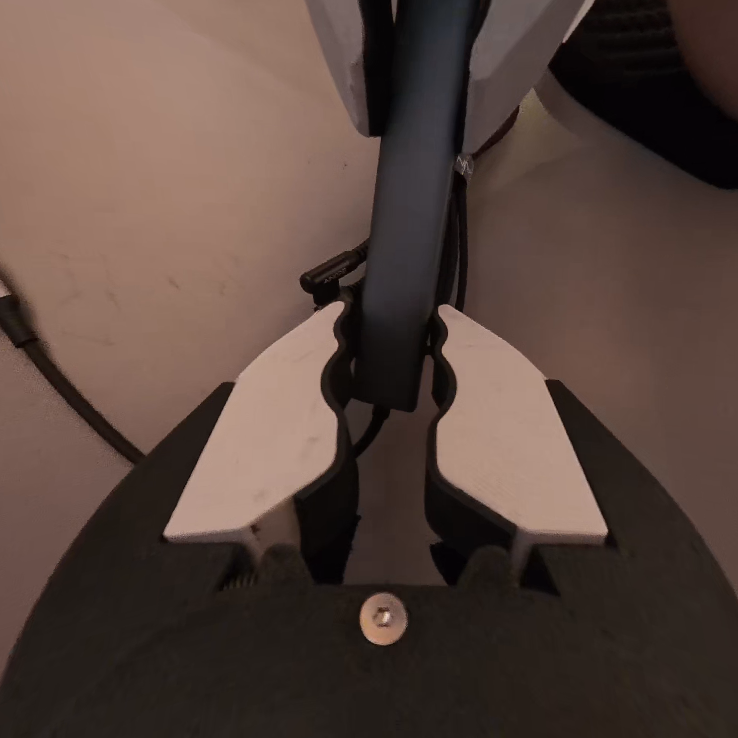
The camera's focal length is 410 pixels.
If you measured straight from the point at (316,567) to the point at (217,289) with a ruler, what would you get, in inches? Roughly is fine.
5 in

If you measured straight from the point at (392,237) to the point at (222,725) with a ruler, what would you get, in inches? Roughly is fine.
4 in

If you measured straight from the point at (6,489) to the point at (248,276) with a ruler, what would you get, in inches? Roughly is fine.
4 in

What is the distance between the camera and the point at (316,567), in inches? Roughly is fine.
Estimated at 6 in.

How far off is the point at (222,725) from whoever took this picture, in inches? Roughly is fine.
I'd say 2 in.

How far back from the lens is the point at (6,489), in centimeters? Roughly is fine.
Close to 14 cm.

